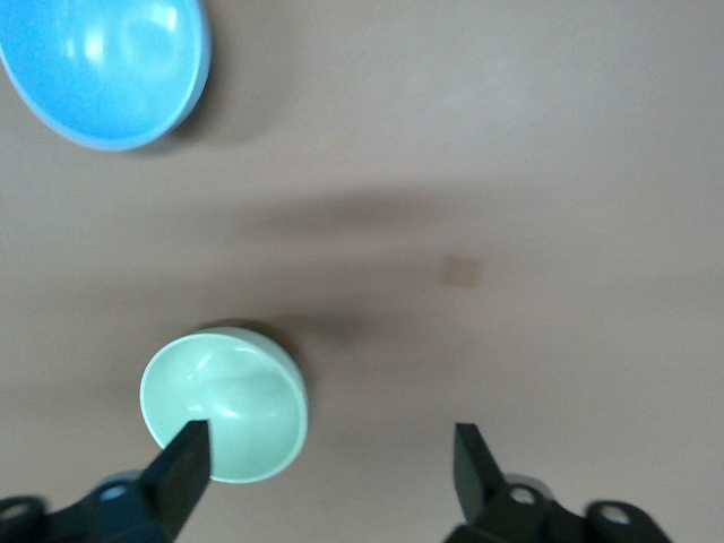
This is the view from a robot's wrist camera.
Point to the green bowl, then give the depth in mm. Answer 'NOT_FOUND' if you can't see it.
column 224, row 404, 370 mm
Does the spot at pixel column 70, row 341 fall at a range of less than 300 mm from the camera?
no
Estimate how far the spot at pixel column 307, row 263 lies from the spot at pixel column 635, row 140 in the physical scene. I need it in mm. No need to be exact. Tell me briefly.
Approximately 254 mm.
